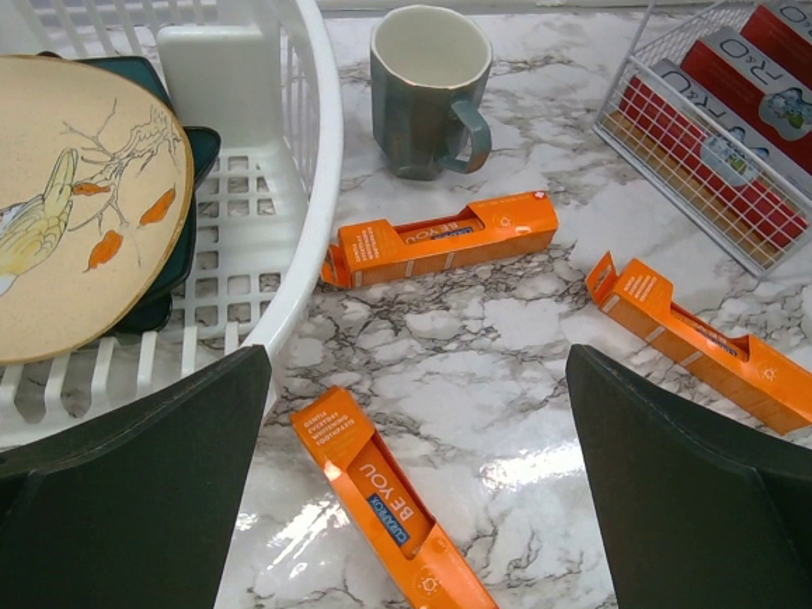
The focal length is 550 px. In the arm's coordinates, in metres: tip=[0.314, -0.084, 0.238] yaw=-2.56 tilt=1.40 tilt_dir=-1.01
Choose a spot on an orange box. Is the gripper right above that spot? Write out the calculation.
Orange box: at (421, 559)
Where the gripper would land: (386, 489)
Offset right in the picture ≈ 0.020 m
Offset up in the picture ≈ -0.037 m
Picture right, in the arm's axes = (cos(yaw), sin(yaw)) = (cos(-2.56), sin(-2.56)) = (-0.836, -0.549)
Picture up, in the arm's axes = (-sin(yaw), cos(yaw)) = (0.549, -0.836)
Move = offset right × picture right + offset up × picture up = 0.020 × (-0.836, -0.549) + (-0.037) × (0.549, -0.836) = (-0.037, 0.020) m
Target = tip + move = (0.314, -0.084) + (-0.037, 0.020) = (0.277, -0.064) m
Length of the move = √((-0.037)² + 0.020²) = 0.042 m
Lined up (within 0.02 m)? 0.042 ≥ 0.02, so no
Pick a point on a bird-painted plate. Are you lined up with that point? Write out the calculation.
Bird-painted plate: at (87, 169)
Where the gripper would land: (386, 489)
Offset right in the picture ≈ -0.196 m
Offset up in the picture ≈ 0.177 m
Picture right, in the arm's axes = (cos(yaw), sin(yaw)) = (cos(-2.56), sin(-2.56)) = (-0.836, -0.549)
Picture up, in the arm's axes = (-sin(yaw), cos(yaw)) = (0.549, -0.836)
Move = offset right × picture right + offset up × picture up = -0.196 × (-0.836, -0.549) + 0.177 × (0.549, -0.836) = (0.261, -0.040) m
Target = tip + move = (0.314, -0.084) + (0.261, -0.040) = (0.575, -0.124) m
Length of the move = √(0.261² + (-0.040)²) = 0.264 m
Lined up (within 0.02 m)? 0.264 ≥ 0.02, so no
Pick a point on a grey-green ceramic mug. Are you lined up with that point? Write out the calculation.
Grey-green ceramic mug: at (429, 54)
Where the gripper would land: (386, 489)
Offset right in the picture ≈ 0.016 m
Offset up in the picture ≈ 0.287 m
Picture right, in the arm's axes = (cos(yaw), sin(yaw)) = (cos(-2.56), sin(-2.56)) = (-0.836, -0.549)
Picture up, in the arm's axes = (-sin(yaw), cos(yaw)) = (0.549, -0.836)
Move = offset right × picture right + offset up × picture up = 0.016 × (-0.836, -0.549) + 0.287 × (0.549, -0.836) = (0.144, -0.249) m
Target = tip + move = (0.314, -0.084) + (0.144, -0.249) = (0.458, -0.333) m
Length of the move = √(0.144² + (-0.249)²) = 0.288 m
Lined up (within 0.02 m)? 0.288 ≥ 0.02, so no
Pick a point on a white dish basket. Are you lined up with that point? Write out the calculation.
White dish basket: at (225, 18)
Where the gripper would land: (386, 489)
Offset right in the picture ≈ -0.129 m
Offset up in the picture ≈ 0.297 m
Picture right, in the arm's axes = (cos(yaw), sin(yaw)) = (cos(-2.56), sin(-2.56)) = (-0.836, -0.549)
Picture up, in the arm's axes = (-sin(yaw), cos(yaw)) = (0.549, -0.836)
Move = offset right × picture right + offset up × picture up = -0.129 × (-0.836, -0.549) + 0.297 × (0.549, -0.836) = (0.271, -0.177) m
Target = tip + move = (0.314, -0.084) + (0.271, -0.177) = (0.585, -0.261) m
Length of the move = √(0.271² + (-0.177)²) = 0.324 m
Lined up (within 0.02 m)? 0.324 ≥ 0.02, so no
